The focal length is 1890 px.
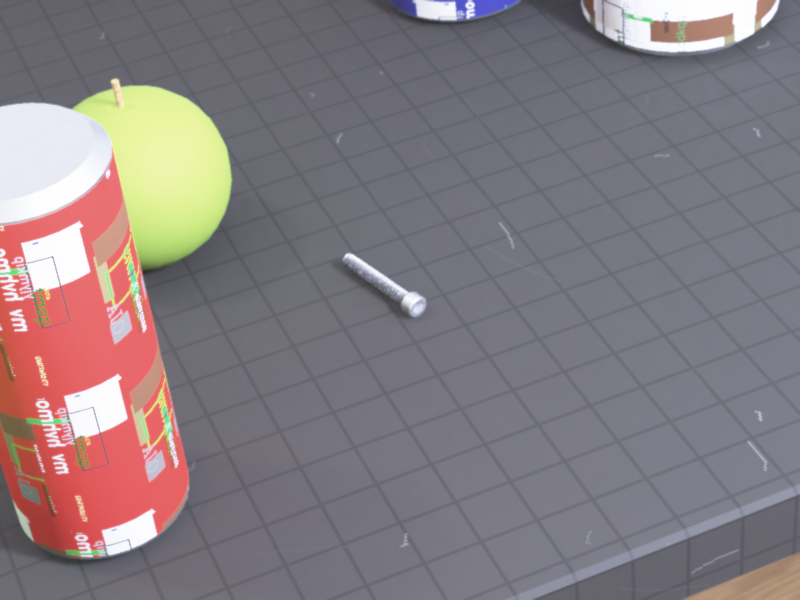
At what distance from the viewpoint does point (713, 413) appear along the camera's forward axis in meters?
0.59

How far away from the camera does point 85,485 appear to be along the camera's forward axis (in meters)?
0.54

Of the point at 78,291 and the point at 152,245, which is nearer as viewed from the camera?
the point at 78,291

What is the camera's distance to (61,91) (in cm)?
77.3

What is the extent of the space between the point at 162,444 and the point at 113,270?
0.07 m

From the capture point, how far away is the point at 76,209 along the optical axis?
0.49 metres

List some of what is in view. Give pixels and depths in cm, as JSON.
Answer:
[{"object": "can", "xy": [78, 347], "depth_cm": 51.4}]

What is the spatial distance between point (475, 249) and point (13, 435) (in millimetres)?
197

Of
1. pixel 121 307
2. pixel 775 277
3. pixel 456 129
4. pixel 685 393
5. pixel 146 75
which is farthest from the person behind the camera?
pixel 146 75

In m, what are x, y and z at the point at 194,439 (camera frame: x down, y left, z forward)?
(0.045, 0.066, 0.606)

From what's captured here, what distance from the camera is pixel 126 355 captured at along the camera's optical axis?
1.729 feet

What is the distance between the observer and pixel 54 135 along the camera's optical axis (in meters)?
0.51

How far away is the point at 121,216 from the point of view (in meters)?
0.51

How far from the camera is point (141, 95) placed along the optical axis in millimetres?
654

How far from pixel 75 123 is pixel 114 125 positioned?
0.13 metres

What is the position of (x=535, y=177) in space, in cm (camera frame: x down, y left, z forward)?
(-4.5, -5.0, 69.7)

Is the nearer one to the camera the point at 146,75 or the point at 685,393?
the point at 685,393

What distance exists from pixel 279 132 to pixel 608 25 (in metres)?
0.14
